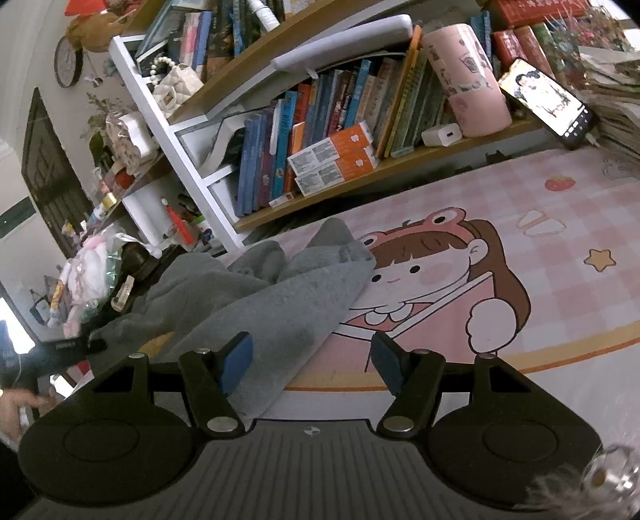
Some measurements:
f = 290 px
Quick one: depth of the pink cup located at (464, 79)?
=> 30.7 cm
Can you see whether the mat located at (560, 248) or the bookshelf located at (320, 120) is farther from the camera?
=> the bookshelf
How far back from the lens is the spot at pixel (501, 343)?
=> 13.9 cm
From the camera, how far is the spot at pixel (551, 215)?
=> 19.6 cm
